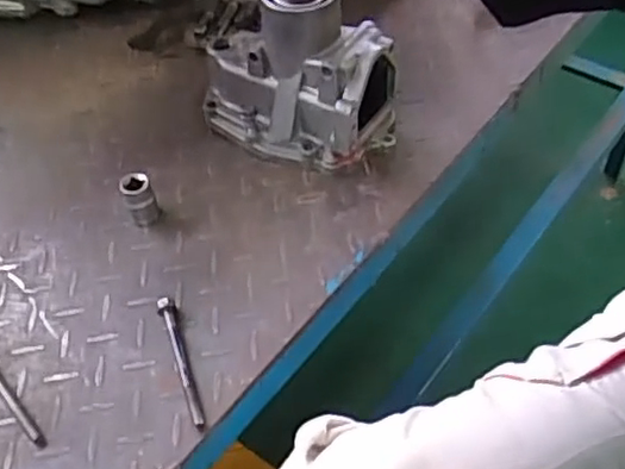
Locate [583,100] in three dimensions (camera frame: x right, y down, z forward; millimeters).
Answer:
(523, -258, 1404)

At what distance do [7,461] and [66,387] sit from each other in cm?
5.9

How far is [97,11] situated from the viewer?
2.739 ft

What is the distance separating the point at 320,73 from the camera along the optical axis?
0.58m

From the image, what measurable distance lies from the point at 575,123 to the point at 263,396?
111.1 cm

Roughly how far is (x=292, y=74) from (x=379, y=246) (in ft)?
0.54

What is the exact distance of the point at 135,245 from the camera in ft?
1.95

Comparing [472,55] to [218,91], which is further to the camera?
[472,55]

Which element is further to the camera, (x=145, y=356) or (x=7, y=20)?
(x=7, y=20)

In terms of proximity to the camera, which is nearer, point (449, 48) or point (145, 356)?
point (145, 356)

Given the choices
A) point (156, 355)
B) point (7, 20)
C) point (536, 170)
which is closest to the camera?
point (156, 355)

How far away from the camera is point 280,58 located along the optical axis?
1.974 feet

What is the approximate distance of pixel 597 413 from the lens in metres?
0.46

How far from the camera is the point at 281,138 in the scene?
646 millimetres

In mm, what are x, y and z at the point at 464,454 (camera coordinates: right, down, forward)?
(84, 121, 402)

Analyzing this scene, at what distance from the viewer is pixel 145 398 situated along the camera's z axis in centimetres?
50.3

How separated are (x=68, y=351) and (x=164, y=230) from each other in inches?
5.01

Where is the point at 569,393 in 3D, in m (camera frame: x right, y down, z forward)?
(0.161, 0.100, 0.459)

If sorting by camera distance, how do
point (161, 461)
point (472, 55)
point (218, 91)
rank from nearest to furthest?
1. point (161, 461)
2. point (218, 91)
3. point (472, 55)

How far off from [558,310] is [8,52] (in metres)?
1.10

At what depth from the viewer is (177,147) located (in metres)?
0.68

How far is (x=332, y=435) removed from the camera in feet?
1.49

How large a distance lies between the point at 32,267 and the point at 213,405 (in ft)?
0.68
